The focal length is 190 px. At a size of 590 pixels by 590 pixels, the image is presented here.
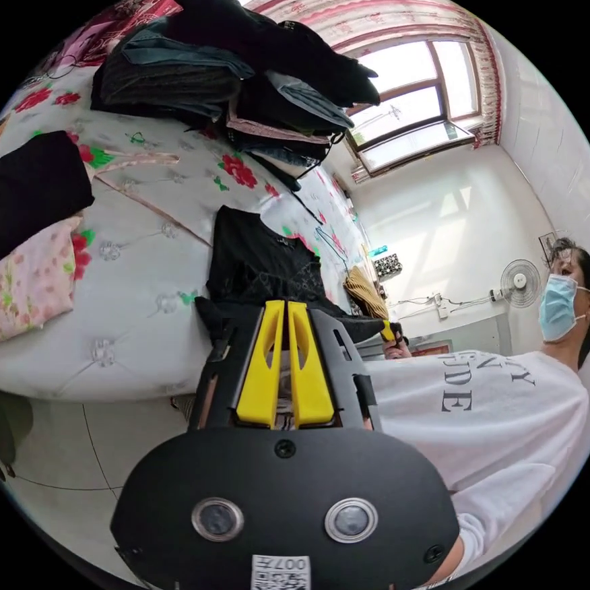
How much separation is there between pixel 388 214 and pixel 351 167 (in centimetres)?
72.4

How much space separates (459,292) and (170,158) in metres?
2.34

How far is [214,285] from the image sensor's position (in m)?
0.30

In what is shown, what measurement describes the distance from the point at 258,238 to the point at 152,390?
0.38 meters

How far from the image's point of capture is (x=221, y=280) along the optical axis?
1.035 feet

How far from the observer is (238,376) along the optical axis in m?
0.07

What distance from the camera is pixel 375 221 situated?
83.55 inches

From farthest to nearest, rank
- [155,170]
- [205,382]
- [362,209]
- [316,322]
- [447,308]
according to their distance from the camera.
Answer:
[362,209] → [447,308] → [155,170] → [316,322] → [205,382]

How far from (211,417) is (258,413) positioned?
0.057 feet

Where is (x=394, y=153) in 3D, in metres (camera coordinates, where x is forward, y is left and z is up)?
(1.641, -1.144, 1.622)

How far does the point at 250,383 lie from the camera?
0.225ft

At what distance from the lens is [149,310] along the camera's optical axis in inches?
8.15

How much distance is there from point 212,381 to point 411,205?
2.54 meters

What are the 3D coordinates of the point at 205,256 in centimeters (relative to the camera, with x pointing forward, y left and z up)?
(31.3, 16.0, 6.9)

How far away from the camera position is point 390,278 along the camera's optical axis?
1973 mm

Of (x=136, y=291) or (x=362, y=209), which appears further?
(x=362, y=209)

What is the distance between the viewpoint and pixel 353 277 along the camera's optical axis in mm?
969

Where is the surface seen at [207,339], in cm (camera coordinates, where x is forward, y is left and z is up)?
(26.8, 13.4, -6.7)

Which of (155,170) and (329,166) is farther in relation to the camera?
(329,166)

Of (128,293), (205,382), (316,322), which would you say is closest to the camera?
(205,382)

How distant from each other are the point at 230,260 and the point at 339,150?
2.11 meters

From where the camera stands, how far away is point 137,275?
205 millimetres

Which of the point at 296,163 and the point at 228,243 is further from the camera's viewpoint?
the point at 296,163
